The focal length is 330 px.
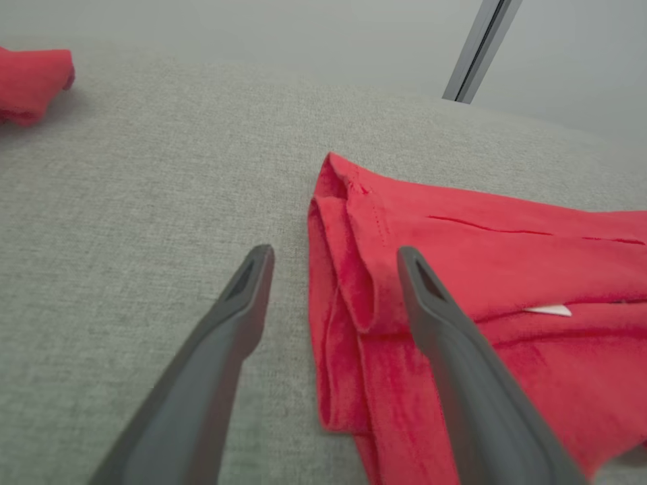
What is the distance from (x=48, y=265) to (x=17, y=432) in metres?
0.06

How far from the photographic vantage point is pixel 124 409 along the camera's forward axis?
10.6 centimetres

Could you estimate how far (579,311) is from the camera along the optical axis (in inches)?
5.31

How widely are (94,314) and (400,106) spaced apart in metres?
0.28

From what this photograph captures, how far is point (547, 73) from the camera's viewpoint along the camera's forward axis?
602 millimetres

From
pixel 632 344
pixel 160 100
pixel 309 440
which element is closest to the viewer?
pixel 309 440

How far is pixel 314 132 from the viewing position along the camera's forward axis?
0.773ft

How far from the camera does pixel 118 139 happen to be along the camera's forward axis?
195mm

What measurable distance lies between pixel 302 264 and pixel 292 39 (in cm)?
57.6

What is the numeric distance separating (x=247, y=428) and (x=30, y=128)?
208 mm

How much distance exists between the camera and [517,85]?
62.7 cm

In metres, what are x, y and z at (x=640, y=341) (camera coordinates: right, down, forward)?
(0.149, 0.047, 0.142)

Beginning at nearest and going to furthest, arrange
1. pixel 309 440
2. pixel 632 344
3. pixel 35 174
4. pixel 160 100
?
pixel 309 440 → pixel 632 344 → pixel 35 174 → pixel 160 100

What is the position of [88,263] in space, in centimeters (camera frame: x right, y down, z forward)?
(-9.4, 0.8, 13.7)

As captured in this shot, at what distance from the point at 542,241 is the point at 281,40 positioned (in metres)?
0.59

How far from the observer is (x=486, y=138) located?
0.912 feet

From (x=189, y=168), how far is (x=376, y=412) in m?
0.15

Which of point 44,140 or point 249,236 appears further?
point 44,140

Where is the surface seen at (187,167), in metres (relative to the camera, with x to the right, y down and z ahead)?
(-0.075, -0.042, 0.187)

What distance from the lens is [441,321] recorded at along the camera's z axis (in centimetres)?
7.5

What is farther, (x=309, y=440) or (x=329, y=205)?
(x=329, y=205)

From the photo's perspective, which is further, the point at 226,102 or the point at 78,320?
the point at 226,102

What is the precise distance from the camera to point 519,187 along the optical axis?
0.734 feet
